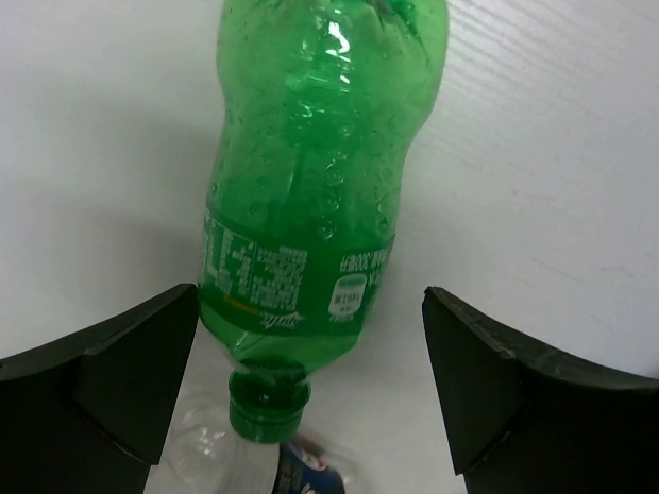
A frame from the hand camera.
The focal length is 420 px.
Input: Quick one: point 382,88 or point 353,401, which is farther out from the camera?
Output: point 353,401
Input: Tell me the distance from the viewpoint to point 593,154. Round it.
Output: approximately 0.16 metres
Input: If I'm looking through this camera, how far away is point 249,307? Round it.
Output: approximately 0.12 metres
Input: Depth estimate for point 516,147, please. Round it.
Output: approximately 0.16 metres
